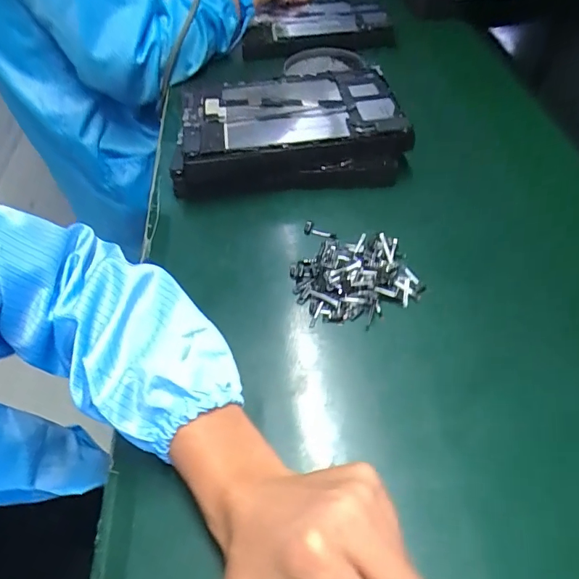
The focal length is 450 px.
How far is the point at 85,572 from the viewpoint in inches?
16.33

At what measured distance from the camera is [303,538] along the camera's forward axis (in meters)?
0.20

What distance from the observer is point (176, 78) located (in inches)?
26.40

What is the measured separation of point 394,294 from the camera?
39.9 cm

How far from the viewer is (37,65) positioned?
66.7 centimetres

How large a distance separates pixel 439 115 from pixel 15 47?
2.305 ft

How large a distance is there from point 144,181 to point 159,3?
26.2 centimetres

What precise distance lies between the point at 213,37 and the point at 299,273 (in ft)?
1.56

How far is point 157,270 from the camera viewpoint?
365 mm

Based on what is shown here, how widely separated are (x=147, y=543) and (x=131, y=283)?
0.17 m

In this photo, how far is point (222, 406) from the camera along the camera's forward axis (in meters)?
0.30

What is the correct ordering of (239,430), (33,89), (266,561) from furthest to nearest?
1. (33,89)
2. (239,430)
3. (266,561)

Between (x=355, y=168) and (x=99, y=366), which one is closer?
(x=99, y=366)

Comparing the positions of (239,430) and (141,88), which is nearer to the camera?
(239,430)

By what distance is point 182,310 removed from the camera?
340 millimetres

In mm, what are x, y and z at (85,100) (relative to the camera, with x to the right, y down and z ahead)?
(-309, -286, 688)

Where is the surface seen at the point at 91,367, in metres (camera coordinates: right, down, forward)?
(-0.127, 0.050, 0.291)

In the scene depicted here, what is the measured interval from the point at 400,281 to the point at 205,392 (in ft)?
0.66

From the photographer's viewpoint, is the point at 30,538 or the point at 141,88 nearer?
the point at 30,538

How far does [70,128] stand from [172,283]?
0.50 m

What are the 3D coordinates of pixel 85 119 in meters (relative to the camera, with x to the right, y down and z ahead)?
(-0.318, -0.265, 0.708)

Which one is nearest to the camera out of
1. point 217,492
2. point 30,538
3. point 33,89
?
point 217,492

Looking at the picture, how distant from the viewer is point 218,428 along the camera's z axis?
0.29 meters
